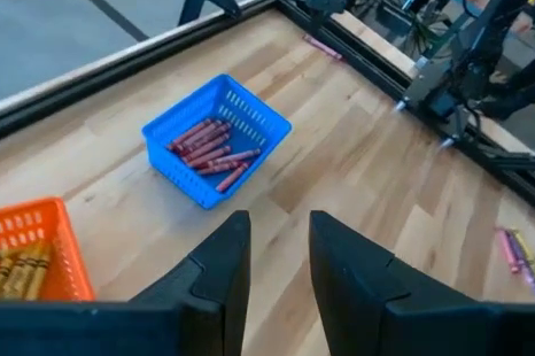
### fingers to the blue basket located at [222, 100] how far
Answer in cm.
approximately 39.7 cm

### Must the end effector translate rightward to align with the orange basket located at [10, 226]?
no

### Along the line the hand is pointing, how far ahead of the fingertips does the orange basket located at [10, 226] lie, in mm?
approximately 167 mm

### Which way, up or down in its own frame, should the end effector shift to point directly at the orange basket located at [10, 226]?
down

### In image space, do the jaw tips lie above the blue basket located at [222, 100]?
no

